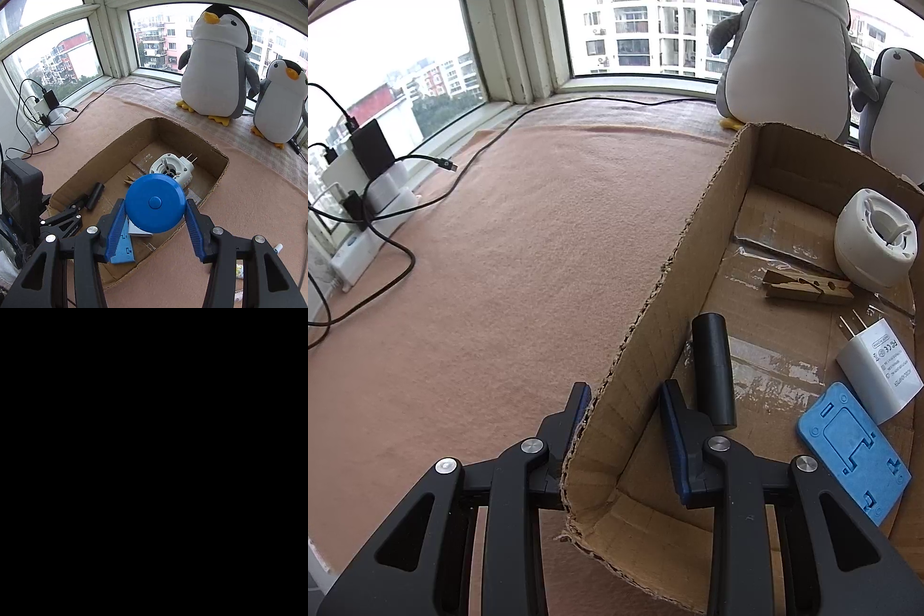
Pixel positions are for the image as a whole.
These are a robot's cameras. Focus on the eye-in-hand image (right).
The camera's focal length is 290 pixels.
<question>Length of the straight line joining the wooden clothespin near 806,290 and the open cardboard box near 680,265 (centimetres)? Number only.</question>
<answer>8.9</answer>
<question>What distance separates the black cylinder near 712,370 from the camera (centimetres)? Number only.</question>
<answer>11.6</answer>
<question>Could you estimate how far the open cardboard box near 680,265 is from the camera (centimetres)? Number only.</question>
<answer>10.5</answer>
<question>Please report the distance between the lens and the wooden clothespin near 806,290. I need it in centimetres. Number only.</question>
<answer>13.8</answer>
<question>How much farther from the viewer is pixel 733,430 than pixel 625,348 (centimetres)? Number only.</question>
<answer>3.4</answer>
